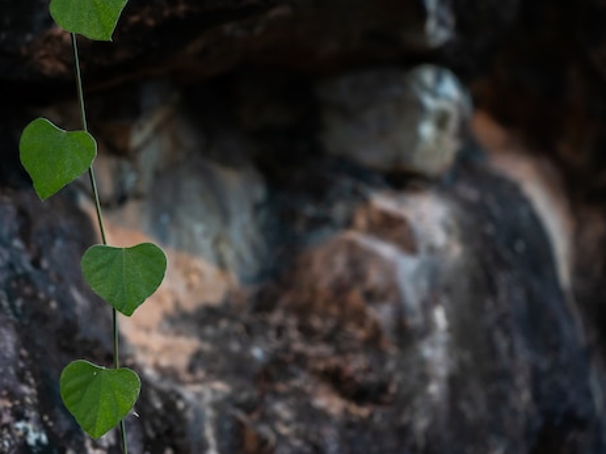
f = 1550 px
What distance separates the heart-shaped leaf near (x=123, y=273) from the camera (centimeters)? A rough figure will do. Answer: Roughly 68 cm from the viewpoint.
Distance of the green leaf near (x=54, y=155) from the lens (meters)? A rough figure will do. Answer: Somewhere near 0.68 m.
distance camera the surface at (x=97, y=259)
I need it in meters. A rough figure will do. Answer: Somewhere near 0.68 m.
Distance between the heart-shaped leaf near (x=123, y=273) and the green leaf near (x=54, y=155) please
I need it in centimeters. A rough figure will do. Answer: My estimate is 6 cm.
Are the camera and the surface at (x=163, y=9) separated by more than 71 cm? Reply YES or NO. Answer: YES
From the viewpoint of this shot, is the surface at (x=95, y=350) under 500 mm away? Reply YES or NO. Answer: NO
